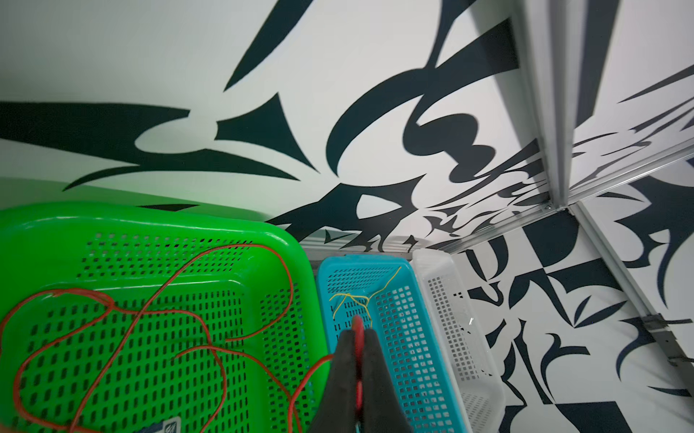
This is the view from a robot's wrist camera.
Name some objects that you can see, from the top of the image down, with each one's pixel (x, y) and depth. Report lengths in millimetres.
- green plastic basket: [128, 253], 217 mm
- white plastic basket: [466, 349], 647 mm
- blue plastic basket: [429, 401], 435 mm

